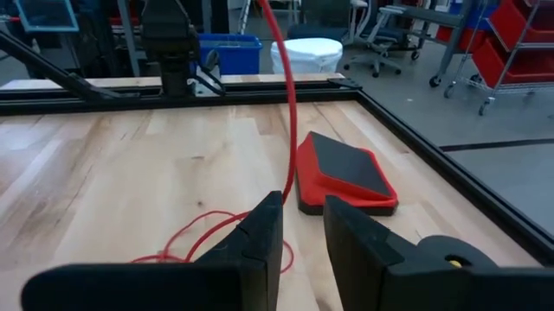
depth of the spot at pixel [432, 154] about 40.2 centimetres
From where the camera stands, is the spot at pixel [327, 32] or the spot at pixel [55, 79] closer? the spot at pixel [55, 79]
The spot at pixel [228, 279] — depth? about 3.5 centimetres
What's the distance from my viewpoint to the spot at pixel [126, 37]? about 203.9 centimetres
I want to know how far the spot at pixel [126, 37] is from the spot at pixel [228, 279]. about 245.8 centimetres
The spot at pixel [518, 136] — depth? about 220.5 centimetres
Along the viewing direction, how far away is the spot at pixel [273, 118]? about 50.8 centimetres
